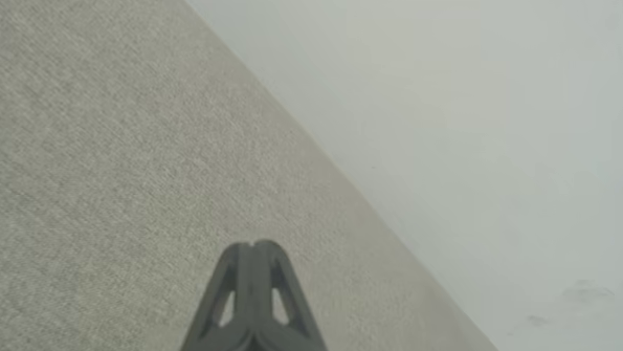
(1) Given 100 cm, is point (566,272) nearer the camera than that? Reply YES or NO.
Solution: YES
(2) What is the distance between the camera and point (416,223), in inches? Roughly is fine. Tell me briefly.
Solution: The estimated depth of point (416,223) from the camera is 31 in.
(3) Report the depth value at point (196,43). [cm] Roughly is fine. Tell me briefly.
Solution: Along the camera's viewing axis, point (196,43) is 36 cm out.
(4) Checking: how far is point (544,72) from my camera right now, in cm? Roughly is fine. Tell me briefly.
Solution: The z-distance from the camera to point (544,72) is 65 cm.
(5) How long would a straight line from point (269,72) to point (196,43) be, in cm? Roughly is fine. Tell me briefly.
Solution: As the crow flies, point (269,72) to point (196,43) is 31 cm.
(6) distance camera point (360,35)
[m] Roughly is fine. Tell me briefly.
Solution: Relative to the camera, point (360,35) sits at a depth of 0.63 m.
